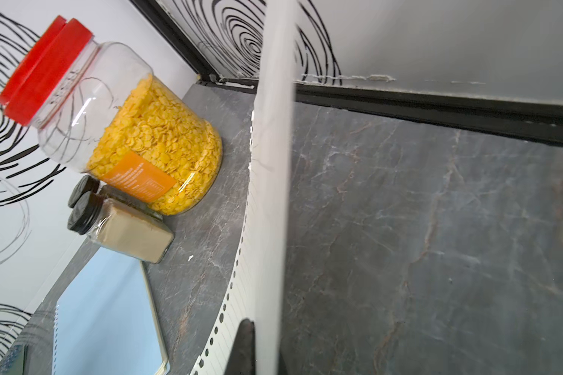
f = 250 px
- Can the hand, opened 8.6 inches, get around the corn-flake jar at (116, 127)?
- yes
- Nearer to camera: the corn-flake jar at (116, 127), or the light blue notebook at (111, 365)?
- the corn-flake jar
